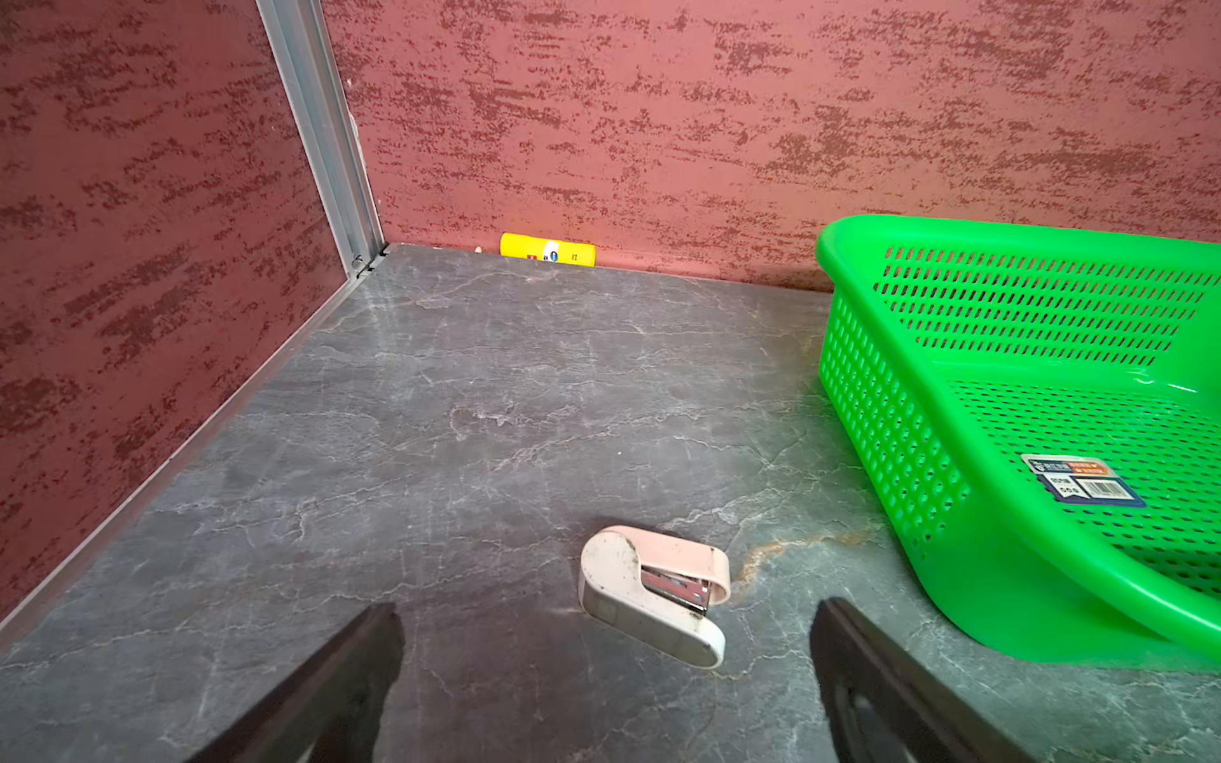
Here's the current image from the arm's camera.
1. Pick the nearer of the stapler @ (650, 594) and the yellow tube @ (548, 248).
stapler
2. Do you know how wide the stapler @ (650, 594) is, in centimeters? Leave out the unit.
6
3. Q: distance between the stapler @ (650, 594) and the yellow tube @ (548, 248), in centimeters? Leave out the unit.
34
